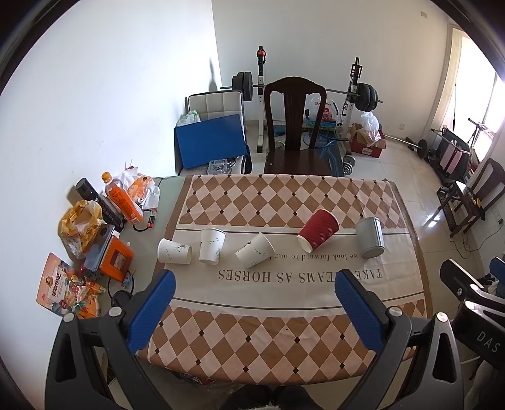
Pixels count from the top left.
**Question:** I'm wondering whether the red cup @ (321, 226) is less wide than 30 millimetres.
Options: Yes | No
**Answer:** No

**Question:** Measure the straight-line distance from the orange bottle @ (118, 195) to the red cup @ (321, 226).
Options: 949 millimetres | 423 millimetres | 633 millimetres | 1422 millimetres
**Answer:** 633 millimetres

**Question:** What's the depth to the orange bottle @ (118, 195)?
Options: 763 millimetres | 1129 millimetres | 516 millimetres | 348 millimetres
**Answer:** 516 millimetres

